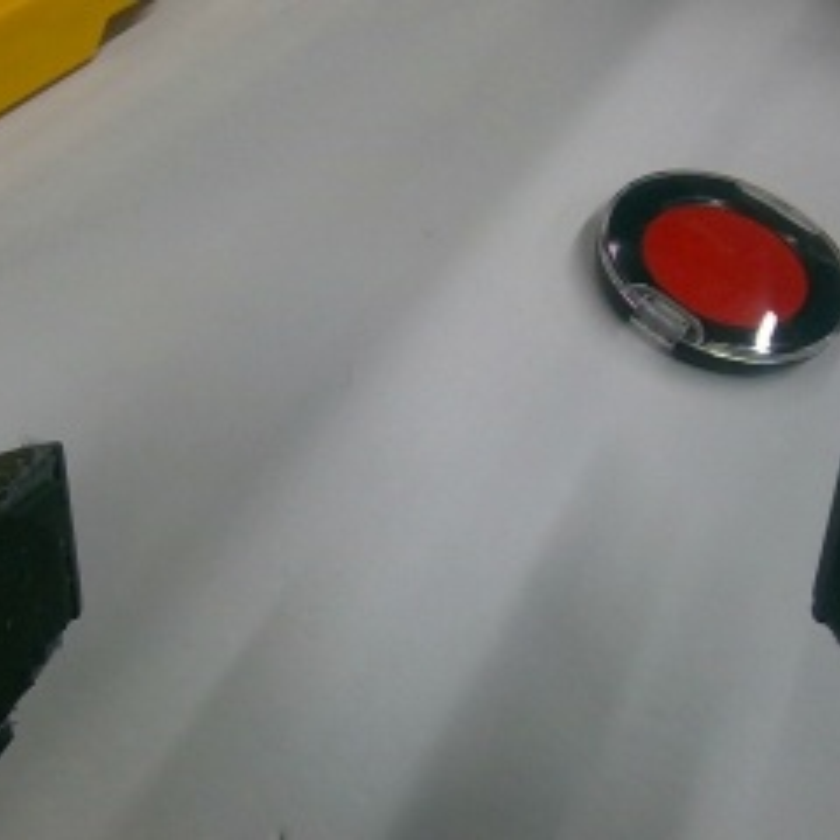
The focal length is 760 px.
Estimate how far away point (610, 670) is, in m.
0.136
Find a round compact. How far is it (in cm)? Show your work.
Position in the image: (726, 271)
Edge pixels: (613, 200), (826, 342)
Span in pixels = sqrt((826 - 613)^2 + (342 - 200)^2) = 256 px
True span ≈ 6.0 cm
Depth = focal length * true span / span in pixels = 760 * 6.0 / 256 = 17.8 cm
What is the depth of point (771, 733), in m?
0.132
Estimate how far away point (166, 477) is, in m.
0.149
